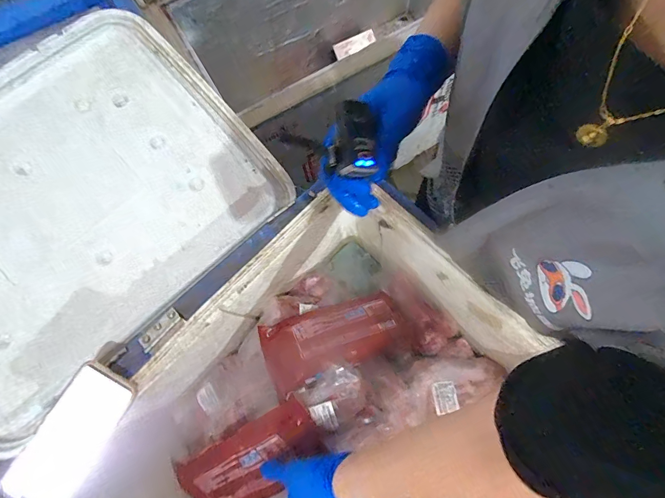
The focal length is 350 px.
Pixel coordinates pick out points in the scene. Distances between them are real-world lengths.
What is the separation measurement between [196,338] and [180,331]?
3.1 centimetres

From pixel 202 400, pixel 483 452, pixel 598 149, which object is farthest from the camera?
pixel 202 400

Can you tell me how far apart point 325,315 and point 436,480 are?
339mm

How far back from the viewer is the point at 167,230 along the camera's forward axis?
592 millimetres

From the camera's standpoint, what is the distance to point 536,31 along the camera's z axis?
0.621ft

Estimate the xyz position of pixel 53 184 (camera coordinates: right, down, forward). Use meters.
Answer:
(-0.455, -0.106, 0.581)

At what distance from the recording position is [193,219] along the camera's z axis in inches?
23.61

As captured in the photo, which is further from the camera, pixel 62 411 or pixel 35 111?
pixel 35 111

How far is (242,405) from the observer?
63.5 cm

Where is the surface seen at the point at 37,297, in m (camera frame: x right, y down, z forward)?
(-0.468, 0.076, 0.574)

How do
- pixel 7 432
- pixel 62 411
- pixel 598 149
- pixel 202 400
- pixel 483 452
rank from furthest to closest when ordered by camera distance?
1. pixel 202 400
2. pixel 7 432
3. pixel 62 411
4. pixel 483 452
5. pixel 598 149

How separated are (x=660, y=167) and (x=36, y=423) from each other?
77.4 centimetres

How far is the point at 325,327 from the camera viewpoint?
0.625m

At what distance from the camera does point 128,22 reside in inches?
24.12

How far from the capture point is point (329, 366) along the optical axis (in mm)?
586

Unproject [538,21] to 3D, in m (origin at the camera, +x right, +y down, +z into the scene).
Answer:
(0.117, -0.129, 0.187)

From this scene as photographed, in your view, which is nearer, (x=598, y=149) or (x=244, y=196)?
(x=598, y=149)

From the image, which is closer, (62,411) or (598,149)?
(598,149)

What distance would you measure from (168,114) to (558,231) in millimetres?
621

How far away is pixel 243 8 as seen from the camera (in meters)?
1.015

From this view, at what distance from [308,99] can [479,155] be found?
2.070ft

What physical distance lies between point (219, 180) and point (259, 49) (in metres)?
0.767

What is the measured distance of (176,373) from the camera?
558 mm
